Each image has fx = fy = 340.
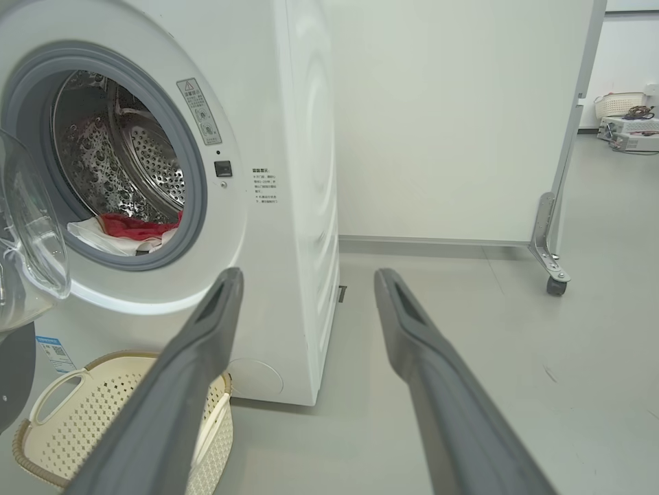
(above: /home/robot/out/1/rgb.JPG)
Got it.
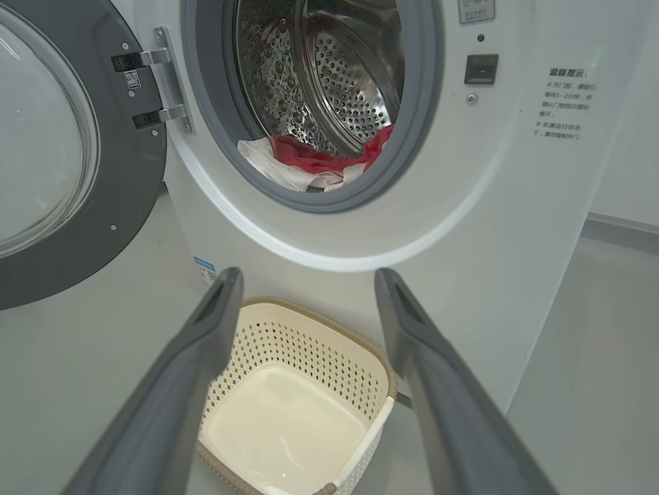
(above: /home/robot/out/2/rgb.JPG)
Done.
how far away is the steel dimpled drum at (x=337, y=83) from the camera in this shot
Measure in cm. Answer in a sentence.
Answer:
The steel dimpled drum at (x=337, y=83) sits about 66 cm away.
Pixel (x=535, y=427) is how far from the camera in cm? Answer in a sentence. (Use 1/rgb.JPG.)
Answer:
I'd say 55 cm.
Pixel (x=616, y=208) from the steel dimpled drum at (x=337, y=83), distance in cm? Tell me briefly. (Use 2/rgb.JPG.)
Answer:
Estimated: 63 cm.
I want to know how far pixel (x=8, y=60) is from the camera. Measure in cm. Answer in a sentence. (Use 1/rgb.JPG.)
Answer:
The depth is 36 cm.
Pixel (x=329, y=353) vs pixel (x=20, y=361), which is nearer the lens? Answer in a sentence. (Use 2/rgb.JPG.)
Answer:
I'd say pixel (x=329, y=353).
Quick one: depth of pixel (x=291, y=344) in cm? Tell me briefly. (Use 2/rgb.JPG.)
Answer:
Close to 52 cm.
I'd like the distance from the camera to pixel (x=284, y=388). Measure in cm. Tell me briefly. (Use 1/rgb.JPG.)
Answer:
Maybe 56 cm.
